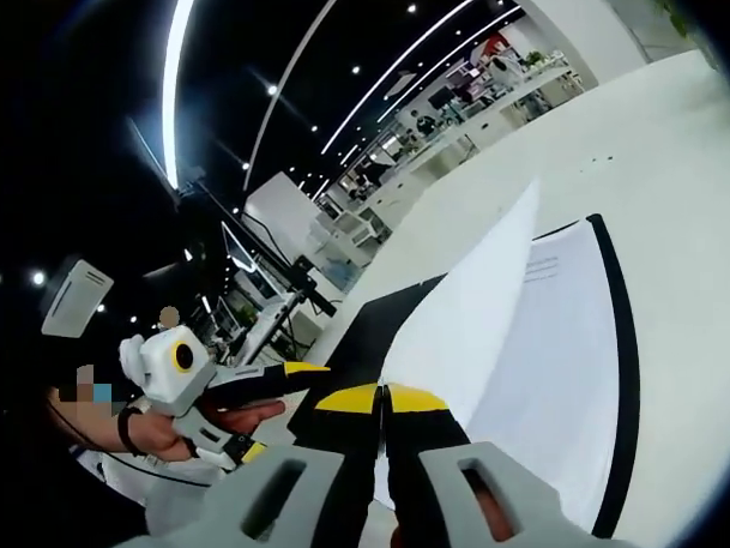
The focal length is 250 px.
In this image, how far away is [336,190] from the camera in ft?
17.985

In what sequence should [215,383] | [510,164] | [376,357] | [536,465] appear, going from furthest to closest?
1. [510,164]
2. [376,357]
3. [215,383]
4. [536,465]

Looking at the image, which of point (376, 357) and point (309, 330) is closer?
point (376, 357)

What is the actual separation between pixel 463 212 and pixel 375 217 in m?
2.888

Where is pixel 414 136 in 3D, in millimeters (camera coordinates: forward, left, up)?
(5025, -1069, 3103)

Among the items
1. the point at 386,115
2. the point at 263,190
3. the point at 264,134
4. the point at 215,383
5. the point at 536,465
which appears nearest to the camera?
the point at 536,465

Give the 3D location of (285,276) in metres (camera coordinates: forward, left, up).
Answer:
(0.725, 0.234, -0.007)

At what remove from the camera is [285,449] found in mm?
56

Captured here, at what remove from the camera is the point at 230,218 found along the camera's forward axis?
672 millimetres

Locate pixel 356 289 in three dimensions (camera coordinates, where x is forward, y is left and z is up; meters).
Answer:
(0.714, 0.024, -0.044)

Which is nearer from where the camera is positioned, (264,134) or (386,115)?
(264,134)

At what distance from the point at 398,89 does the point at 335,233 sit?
4.318 m

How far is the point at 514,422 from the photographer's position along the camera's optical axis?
12.8cm

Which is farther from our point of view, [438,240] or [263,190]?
[263,190]

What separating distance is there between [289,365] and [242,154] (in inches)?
171.10

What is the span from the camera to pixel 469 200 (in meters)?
0.549

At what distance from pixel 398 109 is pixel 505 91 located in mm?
2939

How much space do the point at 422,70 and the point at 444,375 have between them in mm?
7029

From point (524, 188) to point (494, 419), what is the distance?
1.304 ft

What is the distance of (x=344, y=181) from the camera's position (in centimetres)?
547.0

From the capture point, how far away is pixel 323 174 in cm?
568.4

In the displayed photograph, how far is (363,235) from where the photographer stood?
11.216 feet

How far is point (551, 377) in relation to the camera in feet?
0.430
